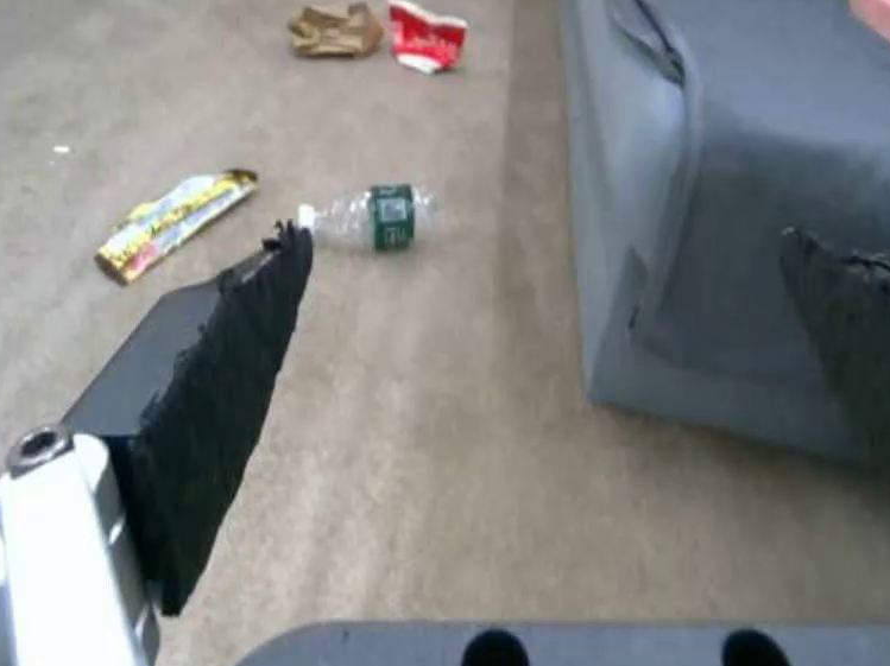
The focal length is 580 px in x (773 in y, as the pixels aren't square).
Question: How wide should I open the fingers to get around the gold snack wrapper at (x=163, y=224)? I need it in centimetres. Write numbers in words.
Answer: six centimetres

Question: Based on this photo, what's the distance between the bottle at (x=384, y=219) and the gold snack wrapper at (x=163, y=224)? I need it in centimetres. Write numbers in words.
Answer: twenty-seven centimetres

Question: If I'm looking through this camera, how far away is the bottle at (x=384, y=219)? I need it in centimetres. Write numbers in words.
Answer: seventy-seven centimetres

